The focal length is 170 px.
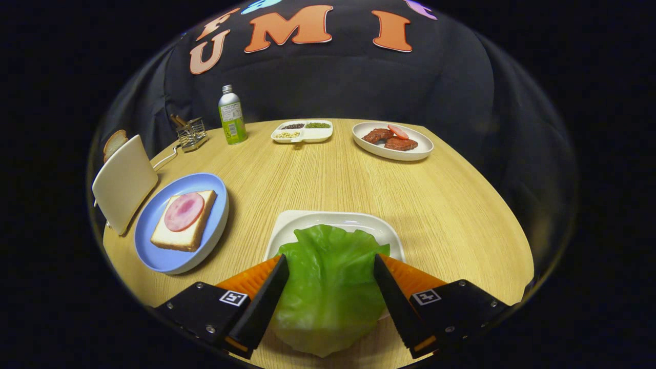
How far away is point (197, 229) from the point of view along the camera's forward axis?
0.495ft

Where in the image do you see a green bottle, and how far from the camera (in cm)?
(232, 116), 34.2 cm

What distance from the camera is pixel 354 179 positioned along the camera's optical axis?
0.267 meters

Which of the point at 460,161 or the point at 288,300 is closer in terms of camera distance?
the point at 288,300

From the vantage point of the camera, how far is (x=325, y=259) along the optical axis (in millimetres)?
142

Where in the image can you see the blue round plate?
(145, 233)

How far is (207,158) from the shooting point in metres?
0.344

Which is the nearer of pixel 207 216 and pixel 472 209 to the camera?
pixel 207 216

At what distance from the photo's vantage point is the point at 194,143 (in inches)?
14.80

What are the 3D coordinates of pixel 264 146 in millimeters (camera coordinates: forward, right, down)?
(381, -167, -127)

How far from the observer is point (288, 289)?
0.383ft

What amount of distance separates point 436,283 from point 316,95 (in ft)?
2.301

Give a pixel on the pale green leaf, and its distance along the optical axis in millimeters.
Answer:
(330, 287), 119 millimeters

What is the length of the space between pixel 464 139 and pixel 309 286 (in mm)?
835

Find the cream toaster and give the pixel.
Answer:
[124,182]

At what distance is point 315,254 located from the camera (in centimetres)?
14.3

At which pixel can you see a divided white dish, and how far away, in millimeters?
(303, 130), 418 millimeters

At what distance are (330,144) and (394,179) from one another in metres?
0.187

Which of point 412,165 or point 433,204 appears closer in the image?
point 433,204

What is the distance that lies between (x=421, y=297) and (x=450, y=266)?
0.118 meters

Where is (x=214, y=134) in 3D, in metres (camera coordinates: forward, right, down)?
(0.504, -0.461, -0.256)

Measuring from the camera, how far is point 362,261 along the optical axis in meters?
0.139

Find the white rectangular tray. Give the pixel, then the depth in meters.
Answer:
[307,221], 0.187 meters
